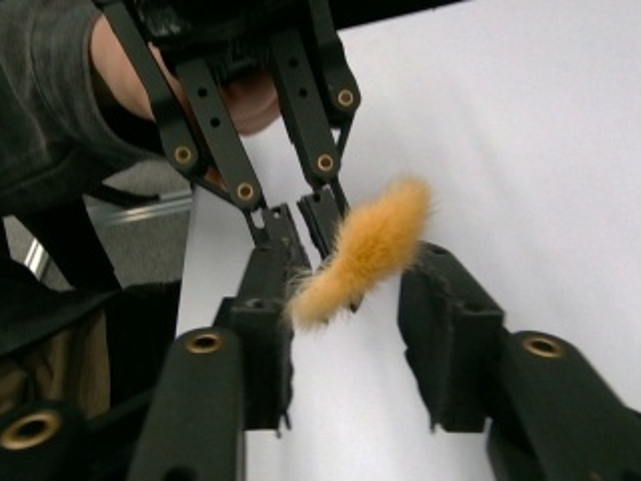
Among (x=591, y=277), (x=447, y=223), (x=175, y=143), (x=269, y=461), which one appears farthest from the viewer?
(x=447, y=223)

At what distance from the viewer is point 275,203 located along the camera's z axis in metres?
0.327

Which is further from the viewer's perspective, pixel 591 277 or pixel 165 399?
pixel 591 277

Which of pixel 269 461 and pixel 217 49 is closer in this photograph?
pixel 217 49

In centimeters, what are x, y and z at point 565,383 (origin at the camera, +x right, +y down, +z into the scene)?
(3.6, 2.1, 6.4)

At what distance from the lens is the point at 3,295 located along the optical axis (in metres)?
0.382

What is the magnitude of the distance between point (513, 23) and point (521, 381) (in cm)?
44.9

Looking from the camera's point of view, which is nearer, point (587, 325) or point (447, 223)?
point (587, 325)

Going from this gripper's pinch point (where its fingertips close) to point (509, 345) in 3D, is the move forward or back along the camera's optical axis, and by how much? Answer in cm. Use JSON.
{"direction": "back", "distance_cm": 4.0}

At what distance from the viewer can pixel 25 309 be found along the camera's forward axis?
14.68 inches

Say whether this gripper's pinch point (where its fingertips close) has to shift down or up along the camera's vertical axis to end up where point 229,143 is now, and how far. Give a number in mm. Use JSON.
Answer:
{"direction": "up", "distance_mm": 39}

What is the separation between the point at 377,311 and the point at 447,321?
182 mm

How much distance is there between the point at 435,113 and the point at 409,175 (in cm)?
7.5

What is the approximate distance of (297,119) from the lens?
147 millimetres

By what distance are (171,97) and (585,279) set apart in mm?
232

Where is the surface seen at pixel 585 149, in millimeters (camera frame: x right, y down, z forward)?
(182, -63, 305)

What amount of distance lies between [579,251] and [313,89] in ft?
0.644

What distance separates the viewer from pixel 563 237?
0.264 m

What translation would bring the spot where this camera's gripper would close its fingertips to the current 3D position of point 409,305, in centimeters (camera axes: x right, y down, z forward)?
(1.5, 0.8, -1.7)

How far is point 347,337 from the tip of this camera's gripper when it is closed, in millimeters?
146

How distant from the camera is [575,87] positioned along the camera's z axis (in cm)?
34.7

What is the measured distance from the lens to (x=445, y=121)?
351 millimetres

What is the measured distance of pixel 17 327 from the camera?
1.147 ft

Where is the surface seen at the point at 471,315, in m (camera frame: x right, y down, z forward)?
(0.025, 0.013, 0.074)

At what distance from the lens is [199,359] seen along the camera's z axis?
6.9cm

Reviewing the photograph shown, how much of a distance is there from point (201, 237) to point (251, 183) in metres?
0.190

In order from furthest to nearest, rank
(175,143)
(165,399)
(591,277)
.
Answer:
(591,277), (175,143), (165,399)
